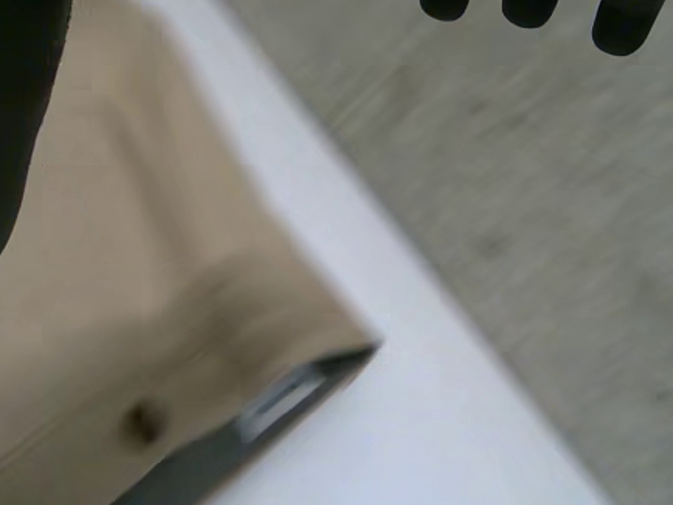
**Question:** Need depth of pixel x=282, y=36 from the camera.
**Answer:** approx. 69.1 cm

**Question:** What depth would a depth sensor at the camera report for pixel x=305, y=406?
**Answer:** approx. 37.2 cm

**Question:** Am I right that pixel x=538, y=98 is closer to the camera than pixel x=72, y=165, or not?
**Answer:** no

**Question:** How much farther away does pixel x=610, y=334 sit than pixel x=170, y=174?
**Answer:** approx. 19.1 cm

**Question:** Camera-to-pixel x=652, y=103 range?
**Answer:** approx. 52.1 cm

**Question:** how far pixel x=610, y=334 from pixel x=72, y=165
**Answer:** approx. 47.7 cm

